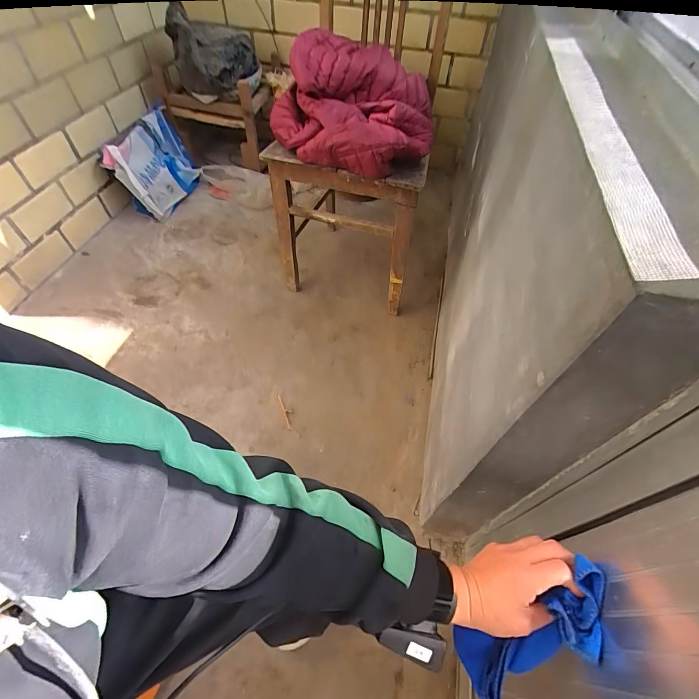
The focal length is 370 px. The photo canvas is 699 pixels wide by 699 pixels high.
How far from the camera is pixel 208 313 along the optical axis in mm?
1346

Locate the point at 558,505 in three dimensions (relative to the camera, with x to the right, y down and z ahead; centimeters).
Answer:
(26.8, 20.0, 47.0)

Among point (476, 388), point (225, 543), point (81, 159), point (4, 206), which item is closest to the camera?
point (225, 543)

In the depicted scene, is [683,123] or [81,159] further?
[81,159]

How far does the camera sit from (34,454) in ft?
0.51

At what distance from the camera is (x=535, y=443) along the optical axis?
0.42 m

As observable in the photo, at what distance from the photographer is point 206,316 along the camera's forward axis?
134.1 cm

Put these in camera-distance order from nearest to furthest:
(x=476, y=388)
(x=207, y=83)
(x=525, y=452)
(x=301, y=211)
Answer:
(x=525, y=452)
(x=476, y=388)
(x=301, y=211)
(x=207, y=83)

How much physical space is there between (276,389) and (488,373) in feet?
2.41

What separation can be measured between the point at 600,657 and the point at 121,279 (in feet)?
5.53

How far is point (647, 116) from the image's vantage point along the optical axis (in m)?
0.40

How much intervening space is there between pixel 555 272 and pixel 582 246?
0.05m

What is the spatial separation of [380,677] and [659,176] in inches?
34.95

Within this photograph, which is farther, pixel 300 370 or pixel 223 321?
pixel 223 321

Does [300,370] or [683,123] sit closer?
[683,123]

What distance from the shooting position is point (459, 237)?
4.026 ft

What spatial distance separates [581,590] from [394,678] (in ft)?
1.68

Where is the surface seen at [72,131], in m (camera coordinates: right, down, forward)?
(-1.042, -0.820, 1.380)

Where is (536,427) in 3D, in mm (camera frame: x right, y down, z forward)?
(200, 83, 392)

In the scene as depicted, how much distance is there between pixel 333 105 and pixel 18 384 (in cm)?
104.1

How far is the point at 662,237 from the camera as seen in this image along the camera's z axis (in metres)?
0.27

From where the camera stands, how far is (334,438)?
43.23 inches

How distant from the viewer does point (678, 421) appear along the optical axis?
0.30 meters
